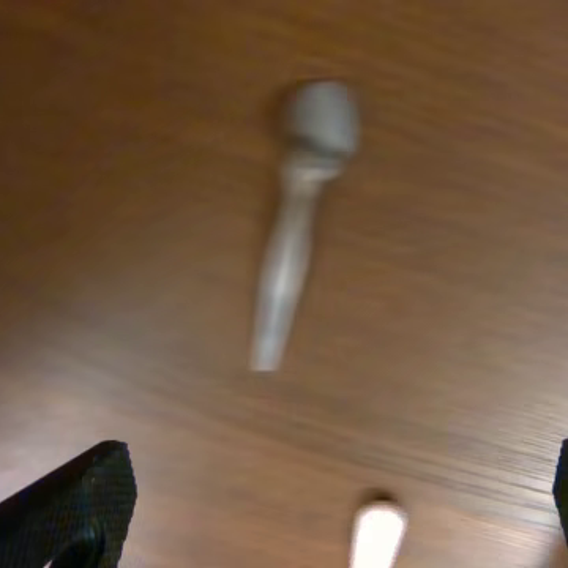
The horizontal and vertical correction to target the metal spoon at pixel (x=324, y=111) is 10 mm left and 43 mm up.
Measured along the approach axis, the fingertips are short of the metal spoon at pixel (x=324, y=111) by 157 mm.
